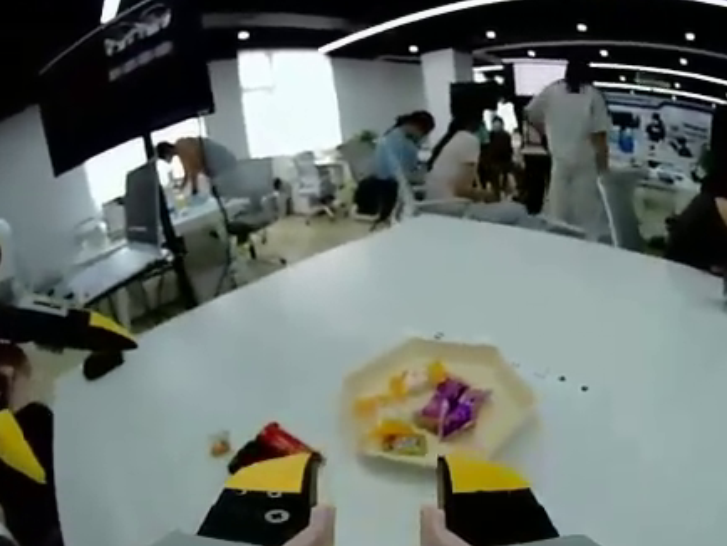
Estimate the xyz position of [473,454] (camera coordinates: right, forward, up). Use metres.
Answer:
(0.108, 0.306, -0.179)

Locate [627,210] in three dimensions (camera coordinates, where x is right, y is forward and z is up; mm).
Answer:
(871, 929, 223)

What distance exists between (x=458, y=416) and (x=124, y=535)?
38.8cm

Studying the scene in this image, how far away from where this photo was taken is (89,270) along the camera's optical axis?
838 millimetres

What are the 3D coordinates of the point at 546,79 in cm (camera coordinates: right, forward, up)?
(137.6, 215.9, 150.8)

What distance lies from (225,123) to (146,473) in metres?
5.069

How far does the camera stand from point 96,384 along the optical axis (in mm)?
486

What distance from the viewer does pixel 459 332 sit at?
1.715ft

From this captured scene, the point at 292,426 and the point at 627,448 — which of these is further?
the point at 292,426

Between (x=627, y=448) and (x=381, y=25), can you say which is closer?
(x=627, y=448)

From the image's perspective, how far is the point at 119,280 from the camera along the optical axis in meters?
0.701

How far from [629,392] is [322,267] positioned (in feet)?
2.284

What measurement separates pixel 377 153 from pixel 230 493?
2.713 meters

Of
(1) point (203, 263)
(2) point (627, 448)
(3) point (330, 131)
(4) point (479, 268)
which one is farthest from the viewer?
(3) point (330, 131)

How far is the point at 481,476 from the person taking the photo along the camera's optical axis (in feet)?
0.271

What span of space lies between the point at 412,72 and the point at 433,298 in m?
7.032

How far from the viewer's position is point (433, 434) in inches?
13.43

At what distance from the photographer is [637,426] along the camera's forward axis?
0.925ft

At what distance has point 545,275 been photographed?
26.06 inches

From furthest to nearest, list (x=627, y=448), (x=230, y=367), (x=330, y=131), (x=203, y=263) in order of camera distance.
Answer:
(x=330, y=131) → (x=203, y=263) → (x=230, y=367) → (x=627, y=448)

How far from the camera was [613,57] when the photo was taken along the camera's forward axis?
4.153 meters

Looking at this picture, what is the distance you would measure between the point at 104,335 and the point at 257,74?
5.457m
